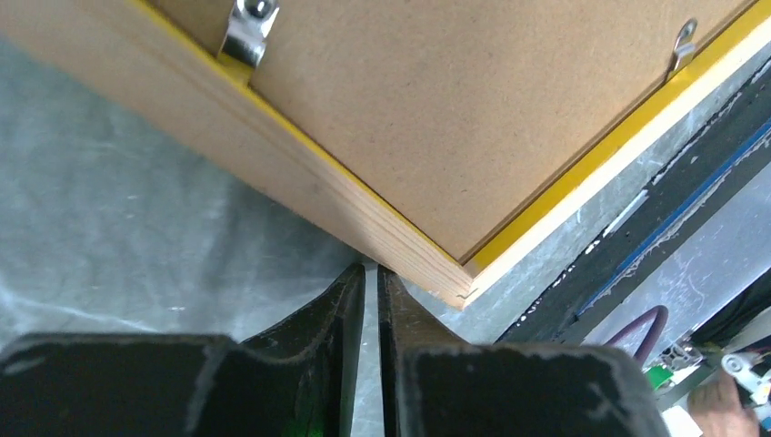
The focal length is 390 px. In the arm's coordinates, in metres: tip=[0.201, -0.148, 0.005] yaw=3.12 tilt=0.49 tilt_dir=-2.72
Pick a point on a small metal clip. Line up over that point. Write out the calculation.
Small metal clip: at (247, 54)
Where the gripper would land: (368, 267)
Gap right in the image ≈ -0.029 m
Gap up in the image ≈ 0.082 m
Image right, in the arm's axes = (cos(yaw), sin(yaw)) = (cos(3.12), sin(3.12)) = (-1.000, 0.022)
Image up, in the arm's axes = (-sin(yaw), cos(yaw)) = (-0.022, -1.000)
Move = gap right · image right + gap up · image up = -0.029 · (-1.000, 0.022) + 0.082 · (-0.022, -1.000) = (0.027, -0.083) m
New position = tip + move = (0.201, -0.148) + (0.027, -0.083) = (0.228, -0.231) m
Distance to move = √(0.027² + (-0.083)²) = 0.087 m
Already lined up (within 0.02 m)? 0.087 ≥ 0.02, so no
